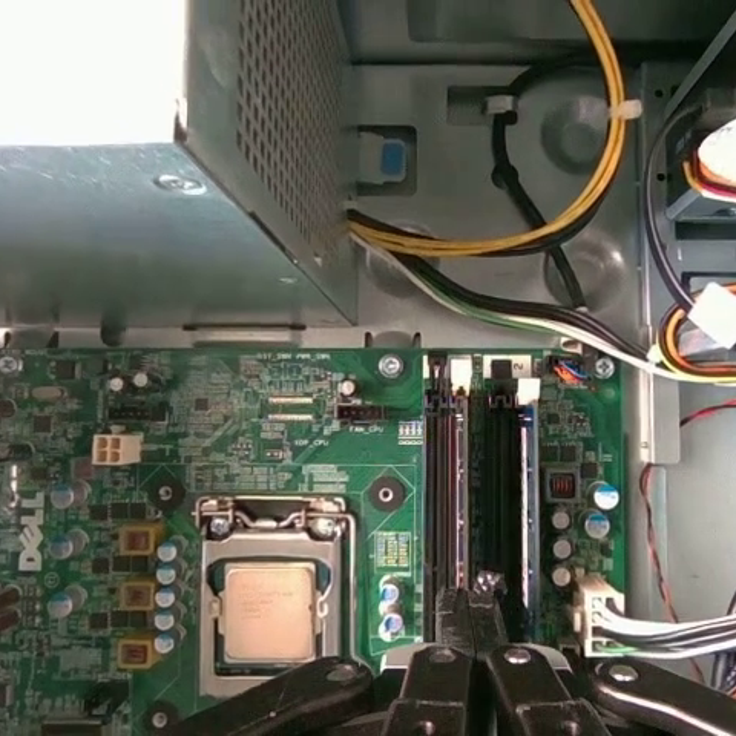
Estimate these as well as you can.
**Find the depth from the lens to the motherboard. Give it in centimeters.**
That's 20.6 cm.

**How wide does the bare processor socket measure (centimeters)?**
3.1 cm or so.

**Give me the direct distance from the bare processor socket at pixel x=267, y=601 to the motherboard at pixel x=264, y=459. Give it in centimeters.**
I get 4.6 cm.

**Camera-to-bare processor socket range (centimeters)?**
It's about 19.8 cm away.

